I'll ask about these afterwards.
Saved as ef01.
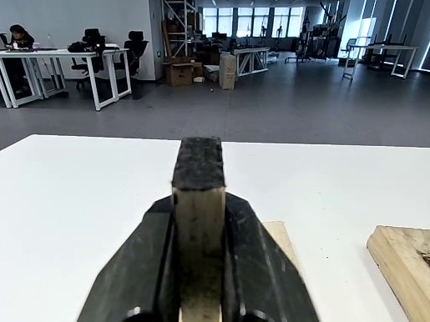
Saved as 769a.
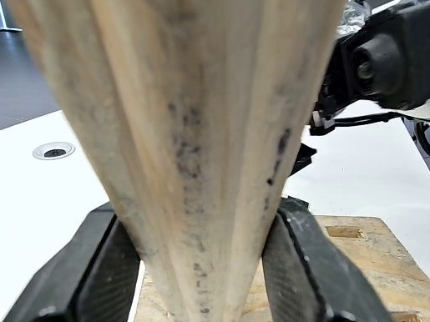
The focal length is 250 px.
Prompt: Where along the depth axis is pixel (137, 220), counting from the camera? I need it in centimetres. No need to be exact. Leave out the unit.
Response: 7

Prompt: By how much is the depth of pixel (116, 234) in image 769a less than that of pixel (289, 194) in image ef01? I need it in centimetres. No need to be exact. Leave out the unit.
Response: 27

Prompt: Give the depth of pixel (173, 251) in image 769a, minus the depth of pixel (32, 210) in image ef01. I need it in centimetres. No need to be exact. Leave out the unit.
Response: -22

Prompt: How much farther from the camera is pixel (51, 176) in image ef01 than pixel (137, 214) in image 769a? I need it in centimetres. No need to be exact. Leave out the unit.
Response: 31

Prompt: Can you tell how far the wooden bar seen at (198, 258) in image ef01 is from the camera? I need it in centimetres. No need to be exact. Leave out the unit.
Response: 7

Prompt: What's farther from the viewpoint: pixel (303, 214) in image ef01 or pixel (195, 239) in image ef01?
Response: pixel (303, 214) in image ef01

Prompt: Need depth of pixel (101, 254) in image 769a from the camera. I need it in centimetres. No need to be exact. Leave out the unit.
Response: 6

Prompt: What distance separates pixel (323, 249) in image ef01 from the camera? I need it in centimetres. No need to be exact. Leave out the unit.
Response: 24

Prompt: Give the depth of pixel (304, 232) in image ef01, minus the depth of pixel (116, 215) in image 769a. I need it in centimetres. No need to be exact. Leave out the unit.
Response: 20

